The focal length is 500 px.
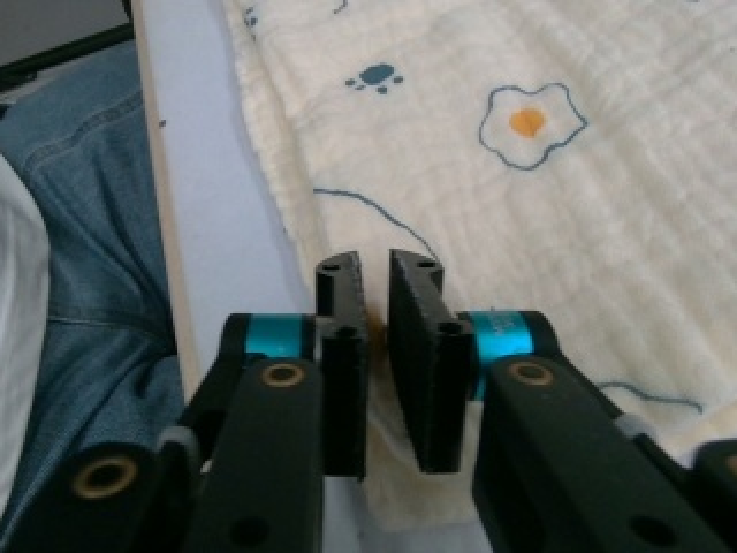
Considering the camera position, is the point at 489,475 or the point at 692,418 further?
the point at 692,418

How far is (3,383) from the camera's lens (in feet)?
0.671

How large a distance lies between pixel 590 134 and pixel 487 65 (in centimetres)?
4.0

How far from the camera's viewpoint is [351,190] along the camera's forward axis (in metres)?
0.144

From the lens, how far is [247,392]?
2.46 inches

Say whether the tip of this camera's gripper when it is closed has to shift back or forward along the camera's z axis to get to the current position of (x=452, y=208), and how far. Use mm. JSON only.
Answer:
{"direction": "forward", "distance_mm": 23}

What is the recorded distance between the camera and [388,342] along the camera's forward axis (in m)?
0.102

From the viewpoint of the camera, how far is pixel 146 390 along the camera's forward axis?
24.1 centimetres

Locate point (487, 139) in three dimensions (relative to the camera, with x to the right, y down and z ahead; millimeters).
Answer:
(33, -39, 146)

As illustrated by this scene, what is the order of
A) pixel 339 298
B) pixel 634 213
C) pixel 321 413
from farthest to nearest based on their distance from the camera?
pixel 634 213, pixel 339 298, pixel 321 413

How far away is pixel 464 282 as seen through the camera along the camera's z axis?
0.125m

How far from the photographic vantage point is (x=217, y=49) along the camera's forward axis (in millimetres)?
187

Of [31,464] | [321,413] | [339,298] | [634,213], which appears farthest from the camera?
[31,464]

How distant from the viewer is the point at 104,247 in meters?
0.275

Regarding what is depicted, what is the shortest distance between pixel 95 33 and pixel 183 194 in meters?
1.475

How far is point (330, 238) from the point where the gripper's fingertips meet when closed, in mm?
31

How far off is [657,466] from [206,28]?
205mm

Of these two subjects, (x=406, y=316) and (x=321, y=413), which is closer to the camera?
(x=321, y=413)

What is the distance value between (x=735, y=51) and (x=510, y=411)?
0.143 metres

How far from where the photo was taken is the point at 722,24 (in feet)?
0.505

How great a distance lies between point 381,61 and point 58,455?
0.212 m

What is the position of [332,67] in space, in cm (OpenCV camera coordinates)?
(-1.2, -7.1, 17.0)

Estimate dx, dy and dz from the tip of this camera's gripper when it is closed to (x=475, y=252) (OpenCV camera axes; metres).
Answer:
(0.028, -0.012, 0.016)

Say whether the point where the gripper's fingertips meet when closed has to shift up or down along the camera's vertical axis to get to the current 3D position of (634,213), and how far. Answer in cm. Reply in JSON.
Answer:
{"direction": "up", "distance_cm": 2.2}

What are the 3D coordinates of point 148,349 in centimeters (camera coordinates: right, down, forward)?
(-12.1, 4.0, 26.4)

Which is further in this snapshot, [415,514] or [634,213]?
[634,213]

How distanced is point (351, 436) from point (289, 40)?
15.5 centimetres
